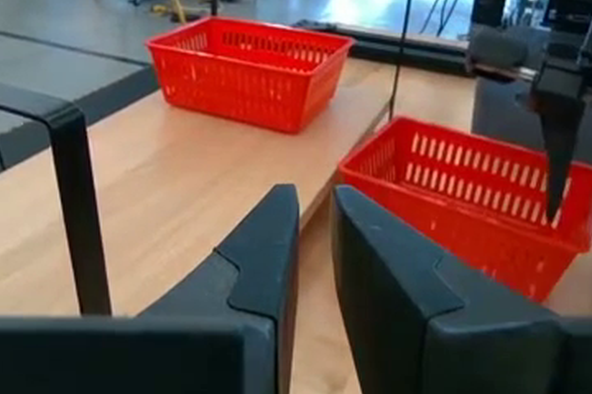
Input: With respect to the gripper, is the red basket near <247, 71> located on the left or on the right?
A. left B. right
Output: A. left
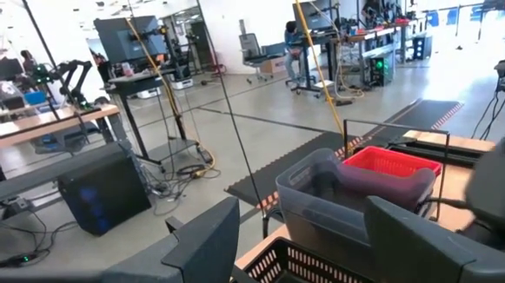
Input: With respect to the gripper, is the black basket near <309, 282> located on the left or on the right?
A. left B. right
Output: B. right
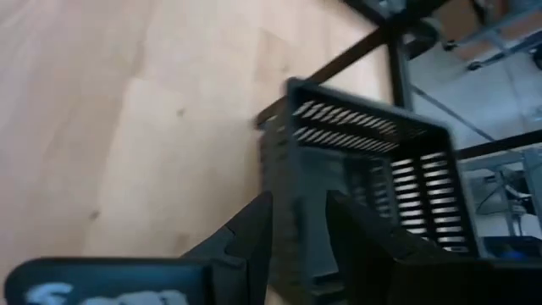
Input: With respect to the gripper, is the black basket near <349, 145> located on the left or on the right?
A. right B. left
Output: A. right
